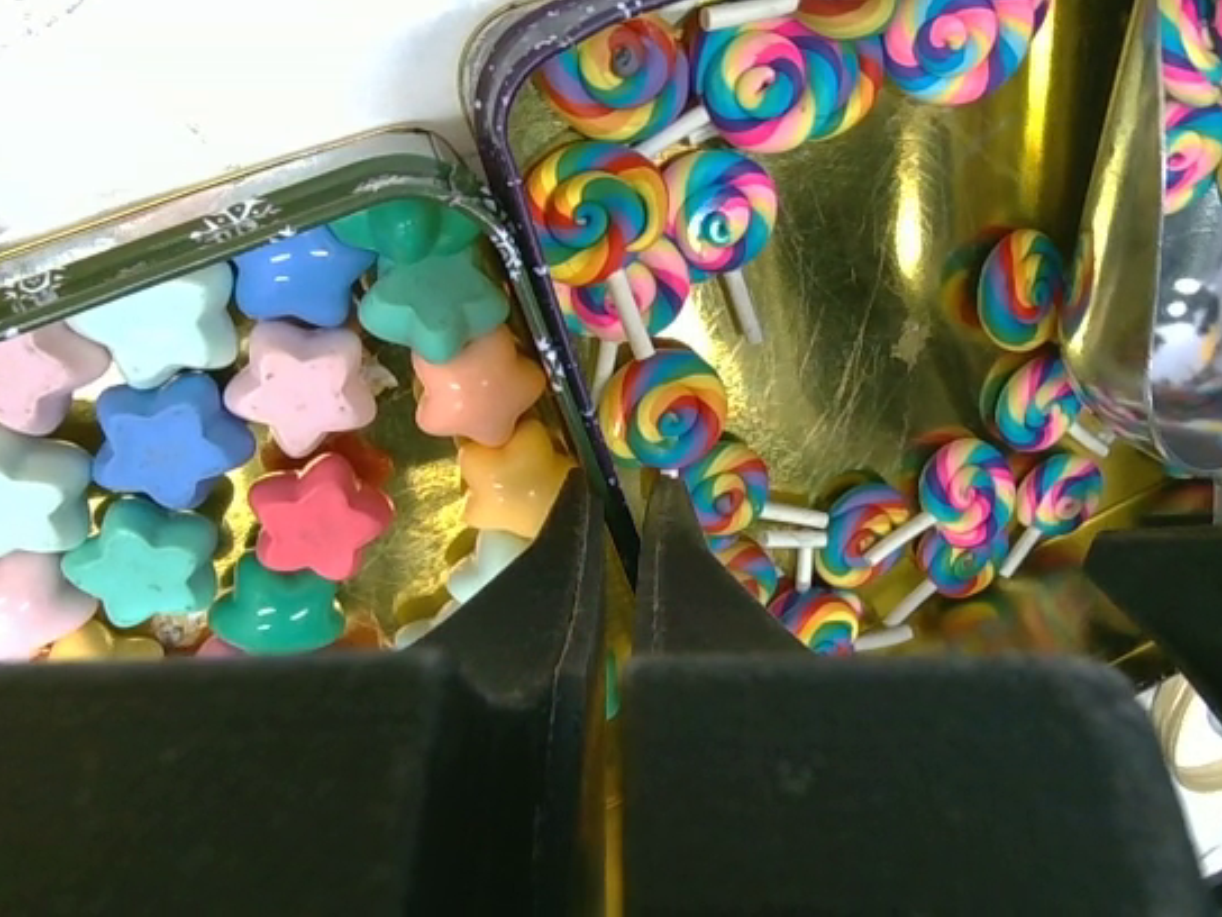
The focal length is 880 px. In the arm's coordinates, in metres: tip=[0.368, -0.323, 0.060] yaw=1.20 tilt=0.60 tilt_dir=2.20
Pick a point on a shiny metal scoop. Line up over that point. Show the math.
Shiny metal scoop: pixel (1198, 322)
Spot straight below the gripper: (613, 452)
Error right in the image ≈ 0.115 m
Error up in the image ≈ 0.020 m
Image right, in the arm's axes = (cos(yaw), sin(yaw)) = (cos(1.20), sin(1.20)) = (0.362, 0.932)
Image up, in the arm's axes = (-sin(yaw), cos(yaw)) = (-0.932, 0.362)
Move = error right * image right + error up * image up = 0.115 * (0.362, 0.932) + 0.020 * (-0.932, 0.362) = (0.023, 0.114) m
New position = tip + move = (0.368, -0.323) + (0.023, 0.114) = (0.391, -0.209) m
Distance to move = sqrt(0.023^2 + 0.114^2) = 0.116 m
Already lined up (within 0.02 m)? 0.116 >= 0.02, so no
